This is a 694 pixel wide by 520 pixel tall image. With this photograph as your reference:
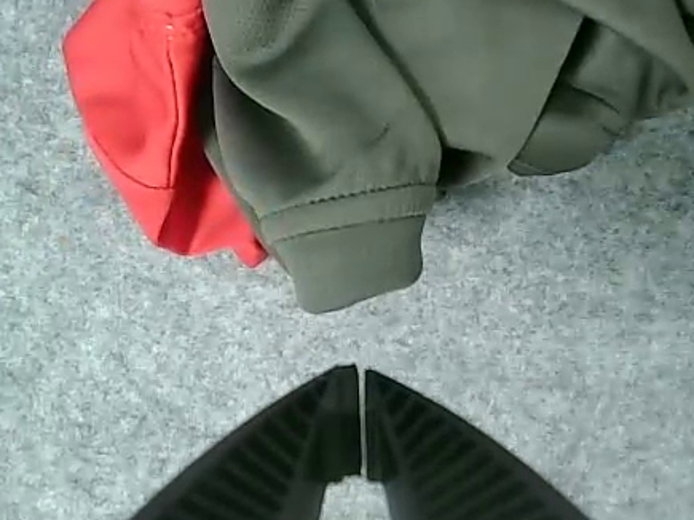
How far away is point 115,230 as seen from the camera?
0.27 m

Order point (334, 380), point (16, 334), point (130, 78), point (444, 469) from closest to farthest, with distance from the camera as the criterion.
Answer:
1. point (444, 469)
2. point (334, 380)
3. point (130, 78)
4. point (16, 334)

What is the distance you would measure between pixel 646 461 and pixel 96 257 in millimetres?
203

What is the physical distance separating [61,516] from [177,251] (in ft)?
0.39

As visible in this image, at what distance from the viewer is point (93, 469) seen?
0.28 metres

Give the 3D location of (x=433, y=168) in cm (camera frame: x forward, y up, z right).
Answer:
(17.8, 2.3, 2.1)

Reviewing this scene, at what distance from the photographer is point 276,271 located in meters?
0.25

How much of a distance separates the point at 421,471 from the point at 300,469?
0.02 m

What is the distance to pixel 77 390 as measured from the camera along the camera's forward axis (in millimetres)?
276

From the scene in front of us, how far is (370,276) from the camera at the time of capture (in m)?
0.17

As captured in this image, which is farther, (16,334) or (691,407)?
(16,334)

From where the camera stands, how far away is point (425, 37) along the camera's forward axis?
175mm

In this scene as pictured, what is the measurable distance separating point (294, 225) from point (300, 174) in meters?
0.01

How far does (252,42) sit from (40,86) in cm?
12.4

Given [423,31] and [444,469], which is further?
[423,31]

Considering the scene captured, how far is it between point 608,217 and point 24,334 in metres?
0.21

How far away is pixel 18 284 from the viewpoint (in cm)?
27.6

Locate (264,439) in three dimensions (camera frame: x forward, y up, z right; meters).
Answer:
(0.112, -0.028, -0.013)

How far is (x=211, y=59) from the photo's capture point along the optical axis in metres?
0.20

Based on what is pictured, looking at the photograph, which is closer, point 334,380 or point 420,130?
point 334,380

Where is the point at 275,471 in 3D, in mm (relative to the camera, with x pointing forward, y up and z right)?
(104, -30, -10)

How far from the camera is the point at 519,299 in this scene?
0.23 metres

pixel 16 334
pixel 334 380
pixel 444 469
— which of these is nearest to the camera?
pixel 444 469
